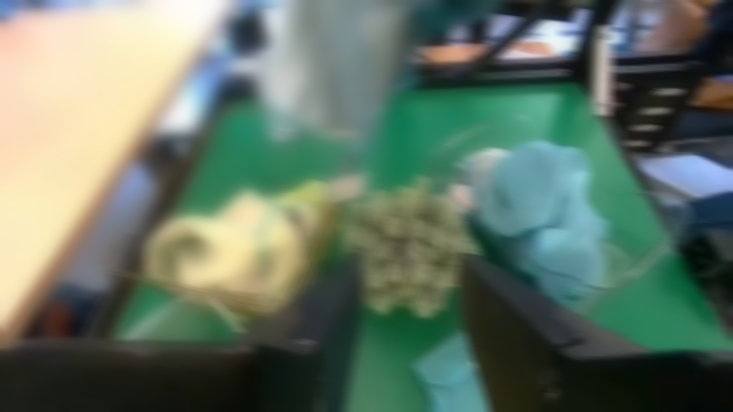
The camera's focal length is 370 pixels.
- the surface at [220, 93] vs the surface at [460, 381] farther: surface at [220, 93]
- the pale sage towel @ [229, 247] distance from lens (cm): 34.7
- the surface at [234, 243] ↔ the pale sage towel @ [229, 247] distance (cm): 0.7
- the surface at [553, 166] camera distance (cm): 39.2
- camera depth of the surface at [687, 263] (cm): 45.6
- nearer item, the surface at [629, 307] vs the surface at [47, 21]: surface at [629, 307]
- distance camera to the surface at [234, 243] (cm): 34.5
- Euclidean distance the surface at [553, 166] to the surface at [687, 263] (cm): 23.9
